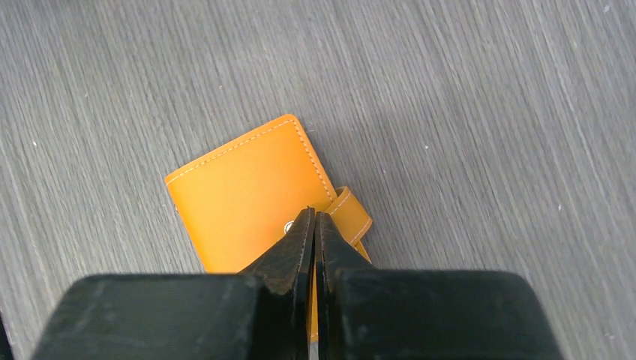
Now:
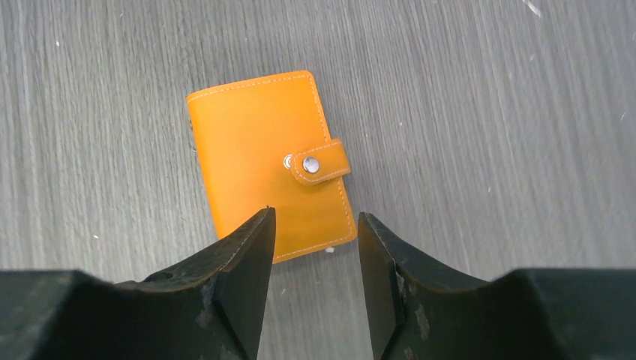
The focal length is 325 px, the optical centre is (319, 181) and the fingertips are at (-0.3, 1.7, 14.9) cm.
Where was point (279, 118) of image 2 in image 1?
[270, 182]
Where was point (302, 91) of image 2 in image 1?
[290, 138]
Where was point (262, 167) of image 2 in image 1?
[262, 241]
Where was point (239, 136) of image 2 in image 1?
[229, 213]
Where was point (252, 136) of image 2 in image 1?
[243, 210]
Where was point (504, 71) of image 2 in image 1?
[565, 41]
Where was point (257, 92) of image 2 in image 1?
[239, 158]
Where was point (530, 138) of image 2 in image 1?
[615, 125]
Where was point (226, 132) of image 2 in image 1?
[214, 212]
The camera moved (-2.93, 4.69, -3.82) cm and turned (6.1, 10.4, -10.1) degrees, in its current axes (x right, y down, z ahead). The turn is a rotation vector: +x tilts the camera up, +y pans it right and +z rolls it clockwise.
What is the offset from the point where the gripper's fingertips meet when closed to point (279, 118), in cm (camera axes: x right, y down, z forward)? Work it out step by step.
Match in image 1: (270, 182)
Lens distortion: small
With the camera's turn undone = (270, 182) rotated by (-6.1, -10.4, 10.1) degrees = (205, 203)
Shift in y = 203 - 118 = 85 px
Pixels from centre = 203 - 181 = 22 px
Depth = (focal length * move down - pixels from centre * move ahead) / shift = (325 * 4.69 - 22 * (-3.82)) / 85 = (1524.25 - (-84.04)) / 85 = 1608.29 / 85 = 18.9 cm
Right of the camera = (x - centre x) * depth / focal length = (279 - 319) * 18.9 / 325 = -2.3 cm
Down from the camera = (y - centre y) * depth / focal length = (118 - 181) * 18.9 / 325 = -3.7 cm
From the fingertips = (right, down, depth) - fingertips = (-2.3, -3.7, 18.9) - (-0.3, 1.7, 14.9) = (-2.0, -5.4, 4.0) cm
Between the fingers? no
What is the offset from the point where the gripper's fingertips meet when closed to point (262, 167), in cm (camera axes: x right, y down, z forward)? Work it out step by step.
Match in image 1: (262, 241)
Lens distortion: small
With the camera's turn undone = (262, 241) rotated by (-6.1, -10.4, 10.1) degrees = (183, 264)
Shift in y = 264 - 167 = 97 px
Pixels from centre = 264 - 181 = 83 px
Depth = (focal length * move down - pixels from centre * move ahead) / shift = (325 * 4.69 - 83 * (-3.82)) / 97 = (1524.25 - (-317.06)) / 97 = 1841.31 / 97 = 19.0 cm
Right of the camera = (x - centre x) * depth / focal length = (262 - 319) * 19.0 / 325 = -3.3 cm
Down from the camera = (y - centre y) * depth / focal length = (167 - 181) * 19.0 / 325 = -0.8 cm
From the fingertips = (right, down, depth) - fingertips = (-3.3, -0.8, 19.0) - (-0.3, 1.7, 14.9) = (-3.0, -2.5, 4.1) cm
Between the fingers? no
